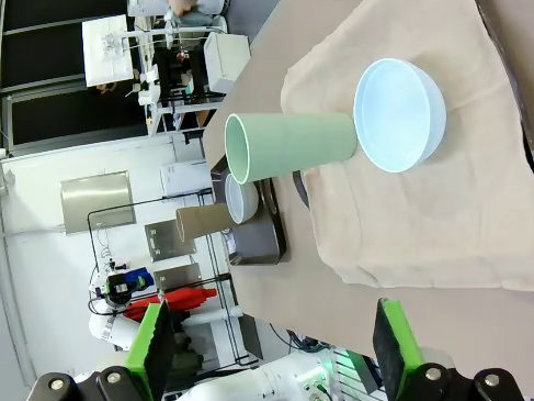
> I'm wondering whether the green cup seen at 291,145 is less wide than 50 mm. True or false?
false
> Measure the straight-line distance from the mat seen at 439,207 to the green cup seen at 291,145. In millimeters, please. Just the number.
183
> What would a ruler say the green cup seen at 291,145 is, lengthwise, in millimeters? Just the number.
170
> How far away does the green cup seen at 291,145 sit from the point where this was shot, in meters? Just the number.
0.463
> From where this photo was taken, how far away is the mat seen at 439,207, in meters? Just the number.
0.390
